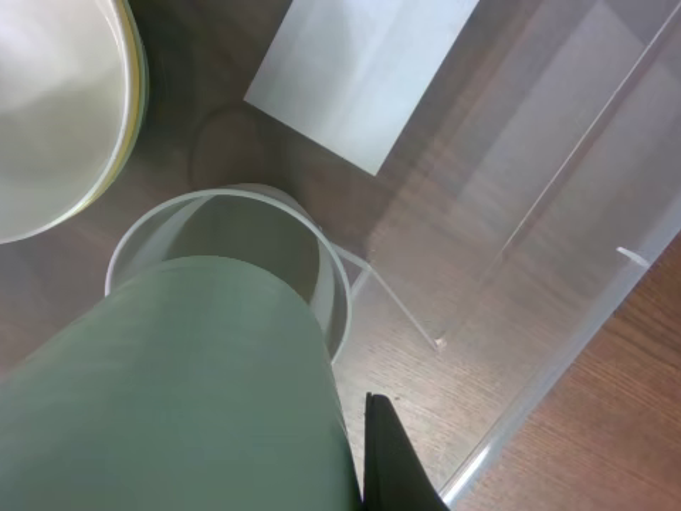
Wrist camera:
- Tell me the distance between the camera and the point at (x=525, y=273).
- 0.257 metres
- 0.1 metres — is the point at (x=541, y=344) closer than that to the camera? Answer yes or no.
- no
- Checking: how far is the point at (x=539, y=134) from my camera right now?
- 0.233 metres
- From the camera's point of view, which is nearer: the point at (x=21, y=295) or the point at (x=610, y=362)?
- the point at (x=21, y=295)
